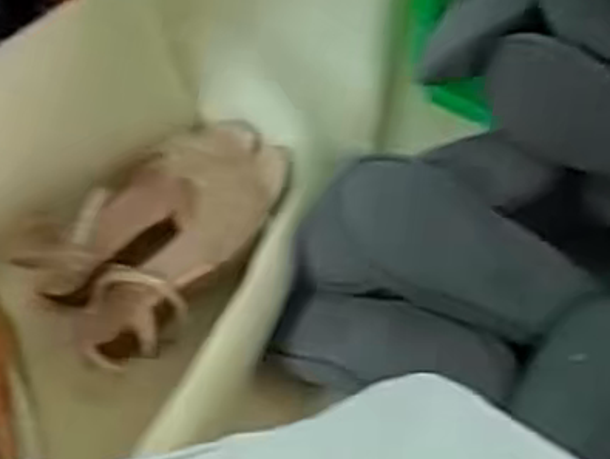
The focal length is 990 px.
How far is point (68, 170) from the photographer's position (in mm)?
952

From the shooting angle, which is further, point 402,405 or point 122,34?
point 122,34

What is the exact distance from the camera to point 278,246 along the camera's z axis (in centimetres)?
85.4

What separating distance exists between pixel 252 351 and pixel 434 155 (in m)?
0.23

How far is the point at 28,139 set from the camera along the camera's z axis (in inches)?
36.78

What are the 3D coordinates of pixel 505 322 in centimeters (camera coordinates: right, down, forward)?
(16.1, 7.4, 78.9)

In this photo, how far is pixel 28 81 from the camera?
35.59 inches

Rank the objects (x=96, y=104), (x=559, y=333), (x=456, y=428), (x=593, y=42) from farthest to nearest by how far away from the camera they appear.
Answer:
(x=96, y=104) > (x=593, y=42) > (x=559, y=333) > (x=456, y=428)

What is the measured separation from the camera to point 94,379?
890 mm

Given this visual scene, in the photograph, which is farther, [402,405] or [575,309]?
[575,309]

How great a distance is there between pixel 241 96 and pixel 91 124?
0.15m

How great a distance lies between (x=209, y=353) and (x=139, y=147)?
0.22 m

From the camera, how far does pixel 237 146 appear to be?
96.1cm

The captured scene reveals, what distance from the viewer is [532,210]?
832mm

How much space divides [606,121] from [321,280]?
0.27m

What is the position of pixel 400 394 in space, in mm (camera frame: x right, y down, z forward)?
(43, 75, 446)

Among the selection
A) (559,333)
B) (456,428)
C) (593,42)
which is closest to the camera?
(456,428)

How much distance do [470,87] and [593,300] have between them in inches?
13.17

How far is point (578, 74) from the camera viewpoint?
81.2 cm

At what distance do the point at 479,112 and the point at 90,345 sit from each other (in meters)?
0.47

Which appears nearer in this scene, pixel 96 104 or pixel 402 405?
pixel 402 405

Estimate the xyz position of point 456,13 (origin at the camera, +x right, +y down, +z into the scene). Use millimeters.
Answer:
(127, -181, 831)

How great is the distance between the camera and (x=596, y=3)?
32.41 inches
